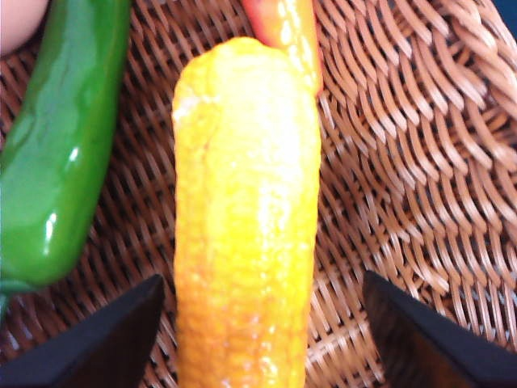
The lateral and vertical move bringing the gripper in line with the corn at (x=246, y=219) is 0.2 inches left and 1.2 inches up.
To center the green pepper at (x=56, y=162) on the tool axis, the gripper moves 2.7 inches left and 1.6 inches up.
The remaining forward travel before the fingers are even with the green pepper at (x=56, y=162) is 0.3 inches.
